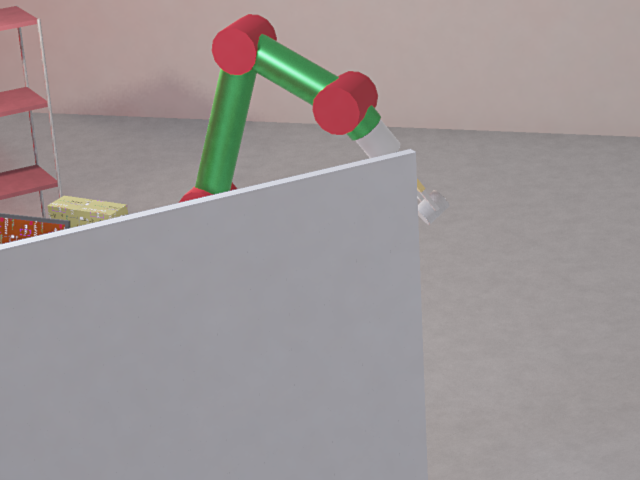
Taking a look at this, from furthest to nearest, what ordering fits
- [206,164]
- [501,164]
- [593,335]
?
1. [501,164]
2. [593,335]
3. [206,164]

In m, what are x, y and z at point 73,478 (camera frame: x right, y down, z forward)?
(-0.447, 0.432, 3.015)

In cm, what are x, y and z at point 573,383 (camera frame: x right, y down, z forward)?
(73.1, 41.4, 479.8)

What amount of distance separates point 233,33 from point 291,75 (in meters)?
0.158

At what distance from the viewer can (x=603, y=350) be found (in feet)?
16.333

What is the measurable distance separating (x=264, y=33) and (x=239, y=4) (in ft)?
11.293

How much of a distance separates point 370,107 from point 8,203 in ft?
10.593

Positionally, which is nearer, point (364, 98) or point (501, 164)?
point (364, 98)

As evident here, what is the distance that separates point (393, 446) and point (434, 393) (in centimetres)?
146.8

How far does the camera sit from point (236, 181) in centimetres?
647.7

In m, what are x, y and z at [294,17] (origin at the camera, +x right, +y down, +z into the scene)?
(-0.106, -0.923, 6.900)

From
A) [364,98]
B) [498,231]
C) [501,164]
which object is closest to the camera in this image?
[364,98]

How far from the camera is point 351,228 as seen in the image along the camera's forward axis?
10.226ft

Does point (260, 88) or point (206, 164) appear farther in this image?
point (260, 88)

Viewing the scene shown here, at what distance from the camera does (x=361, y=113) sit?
11.164 ft

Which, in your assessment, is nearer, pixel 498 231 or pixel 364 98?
pixel 364 98

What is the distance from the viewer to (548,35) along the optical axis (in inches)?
260.85

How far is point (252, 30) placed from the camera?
3.525 m

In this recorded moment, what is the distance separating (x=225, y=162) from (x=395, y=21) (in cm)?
323.4

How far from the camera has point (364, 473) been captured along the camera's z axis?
3.322 m

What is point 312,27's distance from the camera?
6.895 m

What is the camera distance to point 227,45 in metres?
3.527

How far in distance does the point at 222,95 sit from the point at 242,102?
0.150 ft
